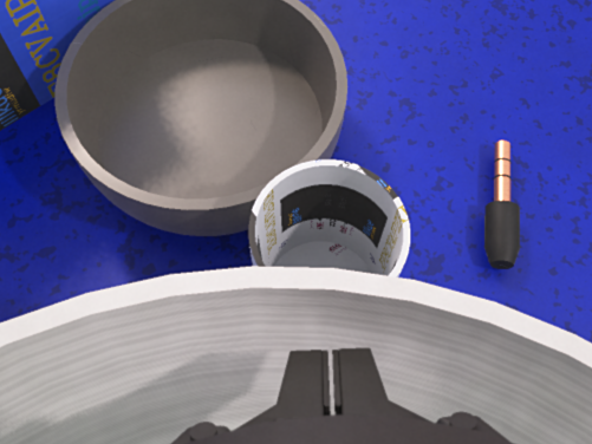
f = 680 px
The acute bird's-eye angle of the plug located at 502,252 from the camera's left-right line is 81 deg.
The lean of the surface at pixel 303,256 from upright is 90 deg.
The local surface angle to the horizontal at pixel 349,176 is 90 deg.
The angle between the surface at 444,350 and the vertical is 11 deg.
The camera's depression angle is 65 deg.
